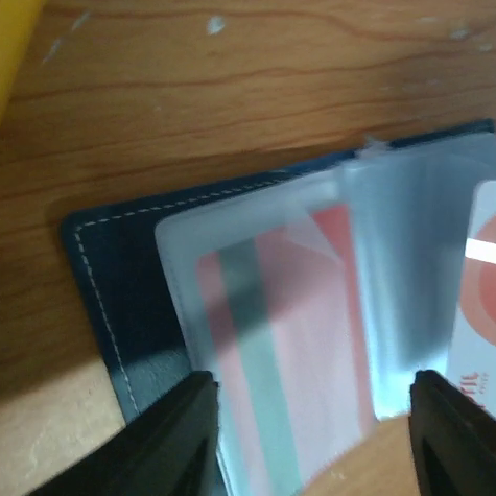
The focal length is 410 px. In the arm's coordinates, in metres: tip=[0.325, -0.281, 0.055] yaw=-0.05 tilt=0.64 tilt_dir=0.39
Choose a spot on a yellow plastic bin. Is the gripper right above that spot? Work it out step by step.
Yellow plastic bin: pixel (7, 18)
Spot straight below the gripper: (263, 357)
Offset right in the picture ≈ -0.051 m
Offset up in the picture ≈ 0.074 m
Picture right, in the arm's axes = (cos(yaw), sin(yaw)) = (cos(-0.05), sin(-0.05)) = (0.999, -0.050)
Picture up, in the arm's axes = (-sin(yaw), cos(yaw)) = (0.050, 0.999)
Move = offset right * picture right + offset up * picture up = -0.051 * (0.999, -0.050) + 0.074 * (0.050, 0.999) = (-0.047, 0.076) m
Target = tip + move = (0.325, -0.281) + (-0.047, 0.076) = (0.278, -0.205) m
Length of the move = sqrt((-0.047)^2 + 0.076^2) = 0.089 m
Lined up (within 0.02 m)? 0.089 >= 0.02, so no
